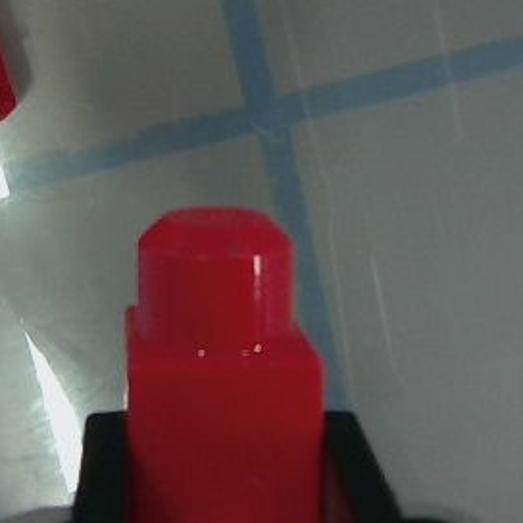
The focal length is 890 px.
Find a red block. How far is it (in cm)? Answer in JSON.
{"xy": [225, 373], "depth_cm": 13.5}
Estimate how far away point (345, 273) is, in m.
0.285
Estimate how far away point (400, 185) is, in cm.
28.1
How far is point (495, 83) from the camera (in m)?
0.277
